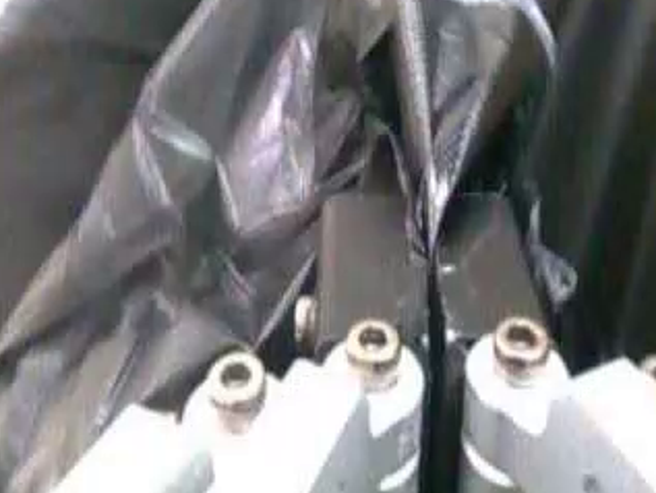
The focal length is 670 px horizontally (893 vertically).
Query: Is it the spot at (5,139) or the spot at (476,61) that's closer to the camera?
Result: the spot at (476,61)
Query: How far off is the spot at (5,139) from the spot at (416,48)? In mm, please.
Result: around 121 mm
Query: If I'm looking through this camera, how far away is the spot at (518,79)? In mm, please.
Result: around 117 mm
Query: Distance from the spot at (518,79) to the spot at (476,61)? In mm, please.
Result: around 9 mm
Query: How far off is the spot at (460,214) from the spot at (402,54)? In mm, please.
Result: around 23 mm
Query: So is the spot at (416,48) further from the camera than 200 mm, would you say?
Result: no
